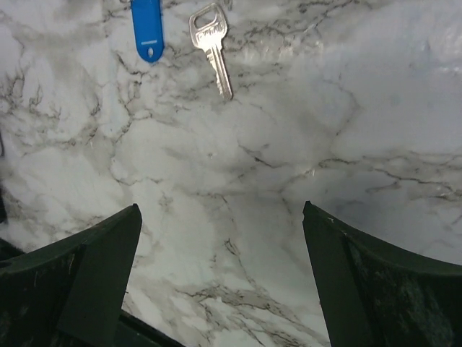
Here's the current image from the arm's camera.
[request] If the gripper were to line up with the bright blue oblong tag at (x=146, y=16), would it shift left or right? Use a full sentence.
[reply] To bring the tool in line with the bright blue oblong tag at (x=146, y=16), nudge it left.
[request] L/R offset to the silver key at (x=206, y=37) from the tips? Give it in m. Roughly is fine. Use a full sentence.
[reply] The sideways correction needed to align the end effector with the silver key at (x=206, y=37) is 0.01 m left.
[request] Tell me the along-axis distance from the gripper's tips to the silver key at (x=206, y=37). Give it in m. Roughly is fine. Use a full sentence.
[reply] Measured along the approach axis, the fingertips are short of the silver key at (x=206, y=37) by 0.09 m.
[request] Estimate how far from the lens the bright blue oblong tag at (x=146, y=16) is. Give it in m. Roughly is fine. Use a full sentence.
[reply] The distance from the camera to the bright blue oblong tag at (x=146, y=16) is 0.18 m.
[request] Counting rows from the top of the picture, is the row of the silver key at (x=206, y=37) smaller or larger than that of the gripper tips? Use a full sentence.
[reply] The row number is smaller for the silver key at (x=206, y=37).
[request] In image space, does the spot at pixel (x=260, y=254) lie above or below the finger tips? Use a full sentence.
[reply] The spot at pixel (x=260, y=254) appears below the finger tips in the photo.
